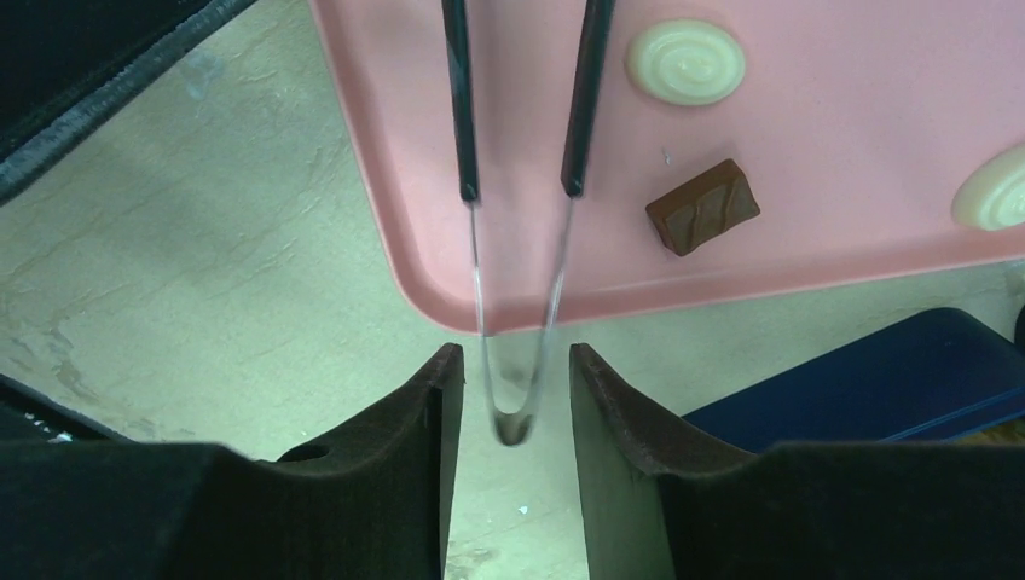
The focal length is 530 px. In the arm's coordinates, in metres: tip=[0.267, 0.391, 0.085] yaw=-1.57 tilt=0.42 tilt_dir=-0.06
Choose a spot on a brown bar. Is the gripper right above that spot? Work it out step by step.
Brown bar: pixel (710, 204)
Going straight down, the gripper lands at: (513, 257)
Gap right in the picture ≈ 0.070 m
Gap up in the picture ≈ 0.026 m
Picture right, in the arm's axes = (cos(yaw), sin(yaw)) = (cos(-1.57), sin(-1.57)) = (0.001, -1.000)
Picture up, in the arm's axes = (-sin(yaw), cos(yaw)) = (1.000, 0.001)
Move = gap right × picture right + gap up × picture up = 0.070 × (0.001, -1.000) + 0.026 × (1.000, 0.001) = (0.026, -0.070) m
Goal = tip + move = (0.267, 0.391) + (0.026, -0.070) = (0.293, 0.321) m
Distance to move = √(0.026² + (-0.070)²) = 0.075 m
Lined up (within 0.02 m)? 0.075 ≥ 0.02, so no
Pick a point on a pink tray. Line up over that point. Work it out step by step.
Pink tray: pixel (873, 108)
Going straight down, the gripper lands at: (513, 257)
Gap right in the picture ≈ 0.129 m
Gap up in the picture ≈ 0.058 m
Picture right, in the arm's axes = (cos(yaw), sin(yaw)) = (cos(-1.57), sin(-1.57)) = (0.001, -1.000)
Picture up, in the arm's axes = (-sin(yaw), cos(yaw)) = (1.000, 0.001)
Move = gap right × picture right + gap up × picture up = 0.129 × (0.001, -1.000) + 0.058 × (1.000, 0.001) = (0.058, -0.129) m
Goal = tip + move = (0.267, 0.391) + (0.058, -0.129) = (0.325, 0.262) m
Distance to move = √(0.058² + (-0.129)²) = 0.141 m
Lined up to begin with (within 0.02 m)? 0.141 ≥ 0.02, so no
